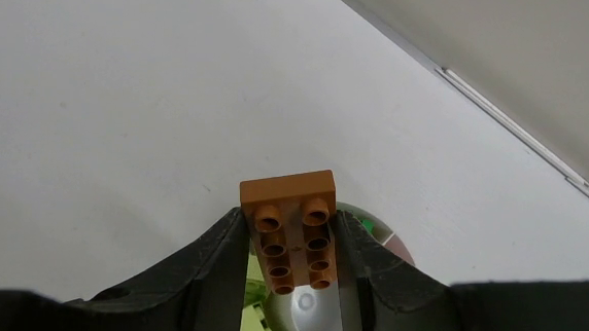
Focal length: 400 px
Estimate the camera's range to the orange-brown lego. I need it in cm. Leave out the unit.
13.8
